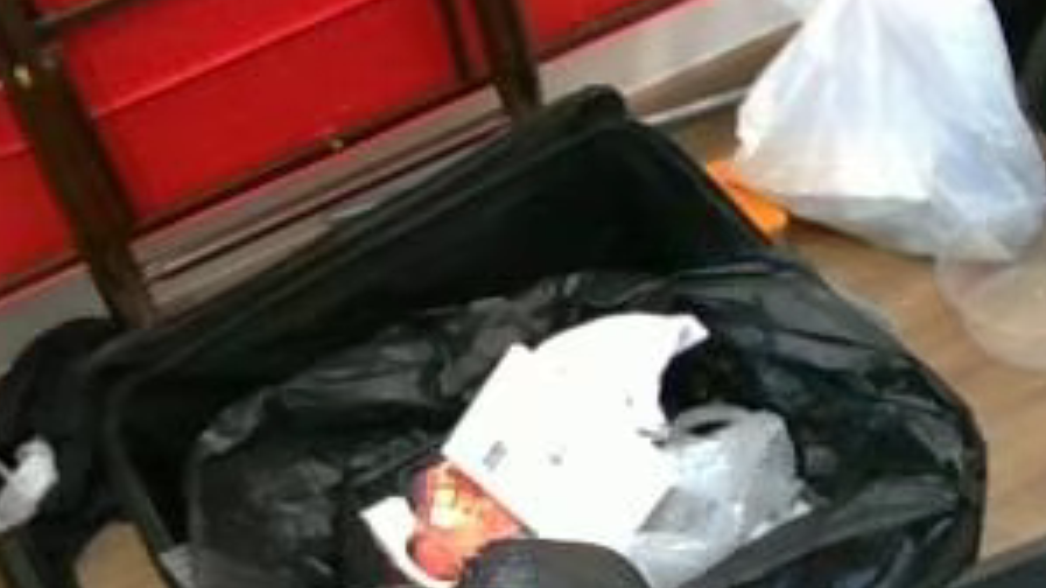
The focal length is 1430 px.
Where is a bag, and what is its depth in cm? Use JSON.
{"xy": [879, 124], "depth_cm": 128.6}
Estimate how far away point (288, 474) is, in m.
1.05
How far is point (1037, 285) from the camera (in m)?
1.24
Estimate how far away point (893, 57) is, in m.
1.27
